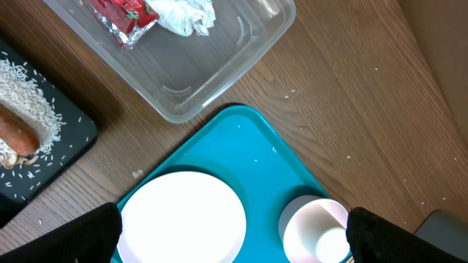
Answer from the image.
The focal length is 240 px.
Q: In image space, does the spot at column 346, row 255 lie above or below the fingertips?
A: below
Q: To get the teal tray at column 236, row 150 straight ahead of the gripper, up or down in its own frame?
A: down
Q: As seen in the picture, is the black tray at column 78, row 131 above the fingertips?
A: yes
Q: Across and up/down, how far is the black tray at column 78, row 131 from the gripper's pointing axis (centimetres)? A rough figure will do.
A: 20 centimetres left, then 6 centimetres down
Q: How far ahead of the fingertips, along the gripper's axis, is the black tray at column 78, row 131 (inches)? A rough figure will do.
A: 8 inches
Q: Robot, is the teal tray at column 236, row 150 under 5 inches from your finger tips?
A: no
